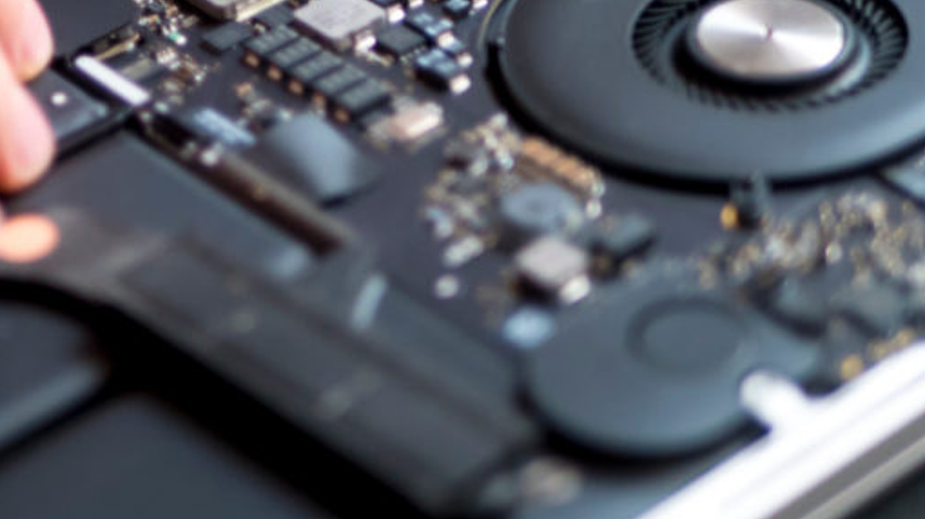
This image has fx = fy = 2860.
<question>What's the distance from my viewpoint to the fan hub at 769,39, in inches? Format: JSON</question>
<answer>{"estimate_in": 11.7}</answer>
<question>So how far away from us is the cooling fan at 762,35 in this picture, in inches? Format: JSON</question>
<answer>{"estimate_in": 11.7}</answer>
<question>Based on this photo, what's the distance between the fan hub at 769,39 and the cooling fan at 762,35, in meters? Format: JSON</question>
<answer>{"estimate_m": 0.001}</answer>
